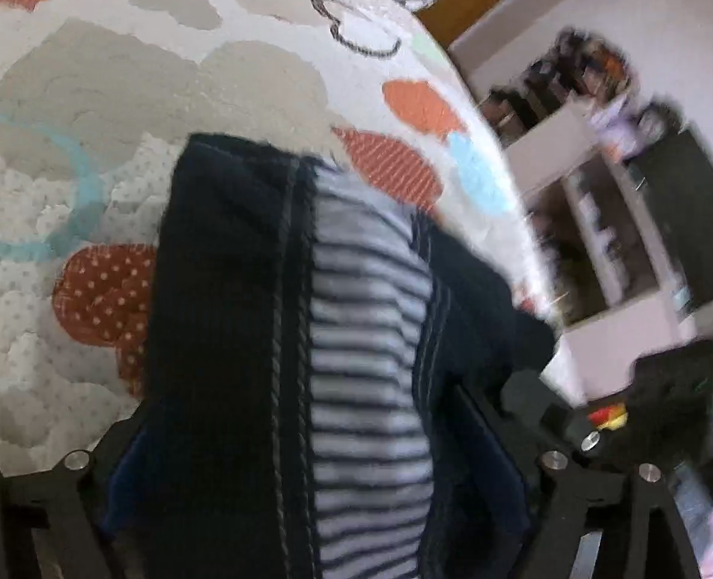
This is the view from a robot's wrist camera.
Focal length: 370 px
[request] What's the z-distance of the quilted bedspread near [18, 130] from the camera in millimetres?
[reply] approximately 89 mm
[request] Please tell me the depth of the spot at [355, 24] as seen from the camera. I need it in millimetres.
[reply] approximately 312 mm
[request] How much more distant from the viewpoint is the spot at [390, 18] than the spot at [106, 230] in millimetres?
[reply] approximately 317 mm
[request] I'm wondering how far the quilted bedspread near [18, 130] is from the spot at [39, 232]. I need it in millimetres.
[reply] approximately 51 mm
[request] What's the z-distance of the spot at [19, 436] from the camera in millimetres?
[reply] approximately 65 mm
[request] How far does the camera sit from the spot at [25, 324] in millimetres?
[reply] approximately 77 mm
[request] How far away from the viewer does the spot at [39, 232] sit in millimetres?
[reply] approximately 88 mm
